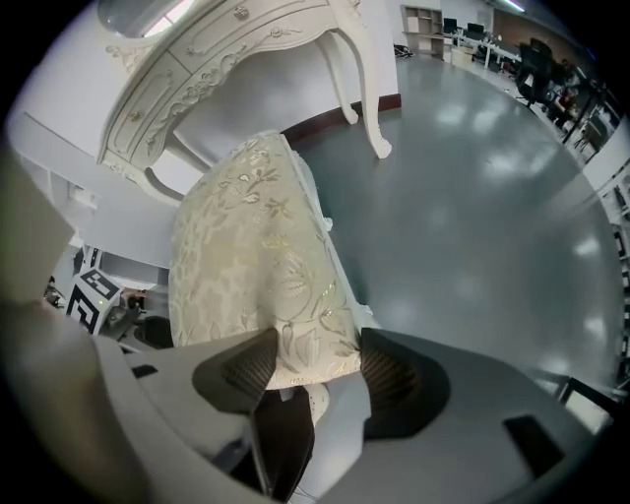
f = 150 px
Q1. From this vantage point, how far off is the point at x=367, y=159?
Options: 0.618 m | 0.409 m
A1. 0.618 m

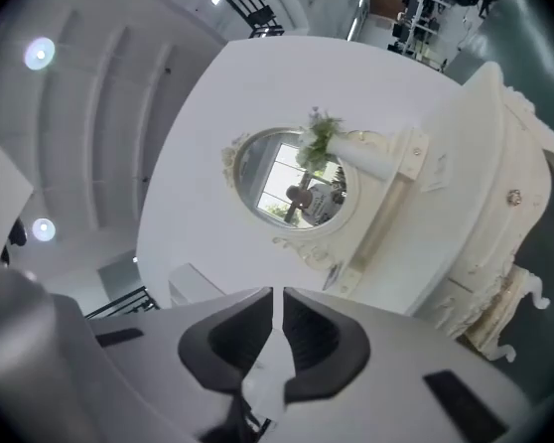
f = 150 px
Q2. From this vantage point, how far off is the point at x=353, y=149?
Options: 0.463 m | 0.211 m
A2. 0.463 m

